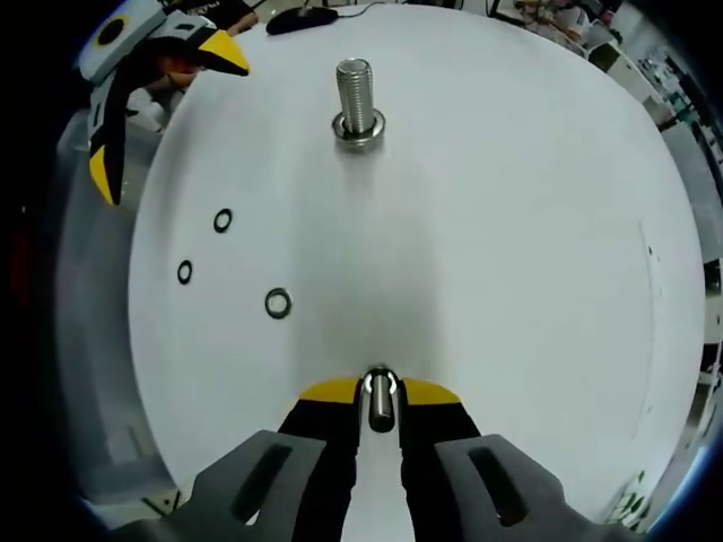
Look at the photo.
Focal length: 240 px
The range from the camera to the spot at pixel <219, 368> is 13 cm.
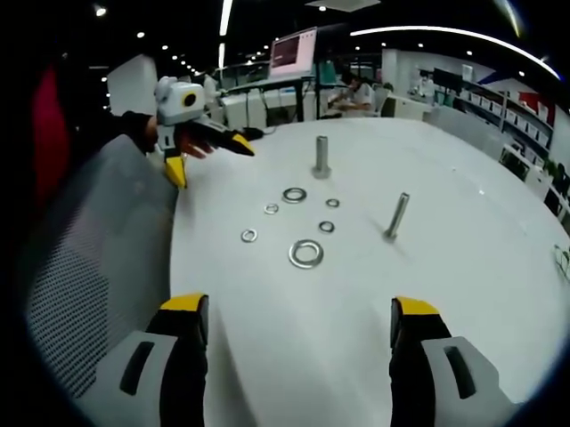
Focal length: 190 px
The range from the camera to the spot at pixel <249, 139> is 48 cm.
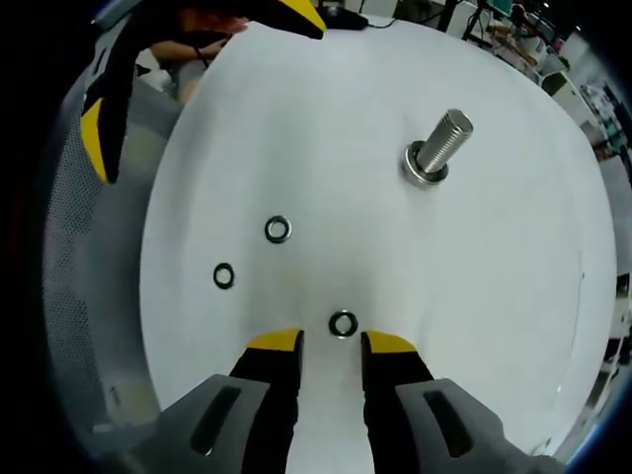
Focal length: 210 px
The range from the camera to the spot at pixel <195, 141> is 16 cm.
